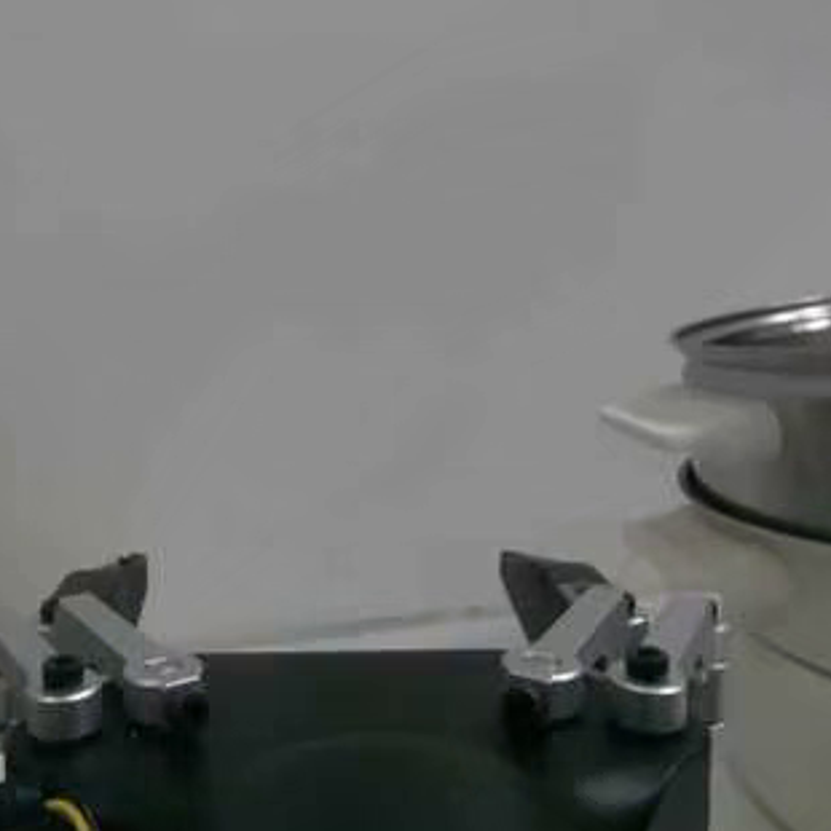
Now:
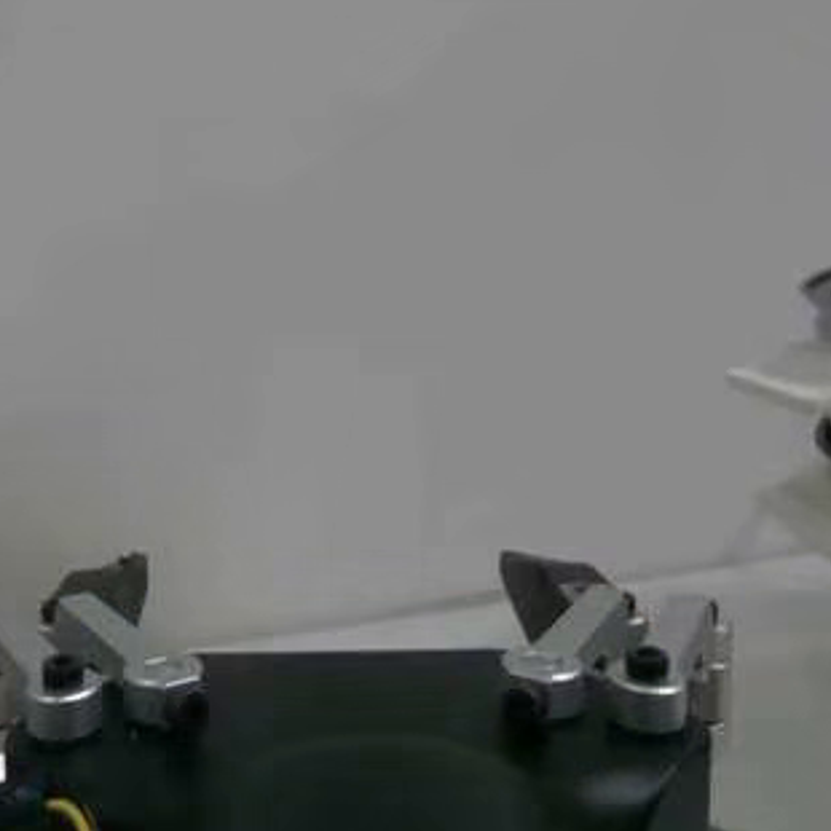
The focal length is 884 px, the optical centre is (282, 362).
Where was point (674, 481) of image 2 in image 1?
[558, 516]
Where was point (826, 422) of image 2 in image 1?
[689, 460]
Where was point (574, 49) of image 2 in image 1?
[486, 100]
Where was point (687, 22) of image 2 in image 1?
[591, 85]
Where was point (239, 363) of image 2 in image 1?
[147, 379]
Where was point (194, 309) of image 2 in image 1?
[105, 323]
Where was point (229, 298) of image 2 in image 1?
[141, 315]
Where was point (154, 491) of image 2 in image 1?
[53, 503]
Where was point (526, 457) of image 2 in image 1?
[421, 486]
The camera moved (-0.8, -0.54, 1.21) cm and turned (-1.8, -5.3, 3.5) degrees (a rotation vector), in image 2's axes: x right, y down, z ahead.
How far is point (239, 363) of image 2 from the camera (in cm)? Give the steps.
In image 1: (147, 379)
Lens distortion: small
Without the rotation = (147, 379) rotated by (1.8, 5.3, -3.5) degrees = (230, 357)
Parallax in x = 230 - 239 = -9 px, too small to triangulate
Depth by eye ≈ 68.7 cm
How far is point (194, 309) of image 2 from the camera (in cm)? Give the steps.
In image 1: (105, 323)
Lens distortion: small
Without the rotation = (105, 323) rotated by (1.8, 5.3, -3.5) degrees = (186, 304)
Parallax in x = 186 - 194 = -8 px, too small to triangulate
Depth by eye ≈ 68.7 cm
